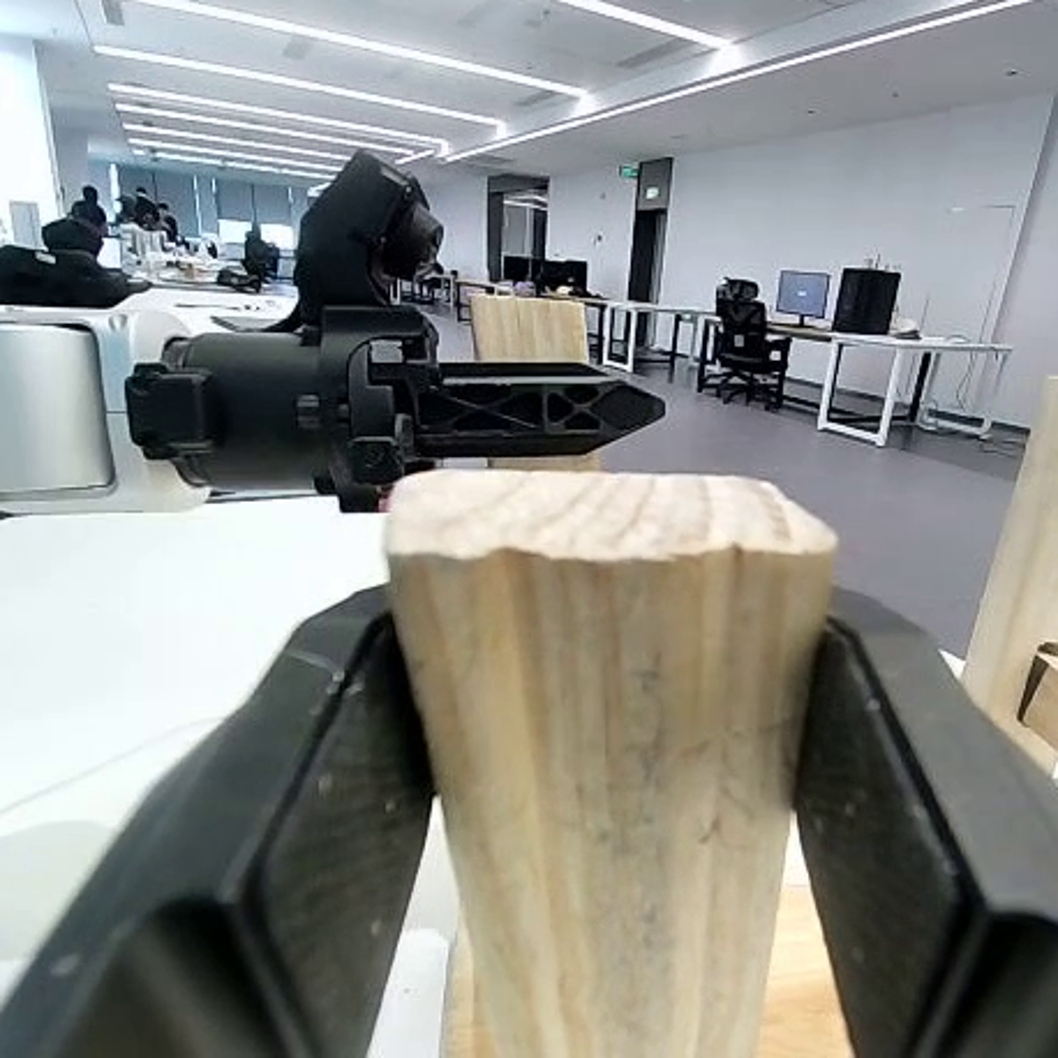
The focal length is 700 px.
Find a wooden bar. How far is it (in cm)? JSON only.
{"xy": [611, 631], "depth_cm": 7.0}
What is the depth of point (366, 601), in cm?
8.1
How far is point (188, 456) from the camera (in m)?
0.20
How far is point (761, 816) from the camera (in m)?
0.08
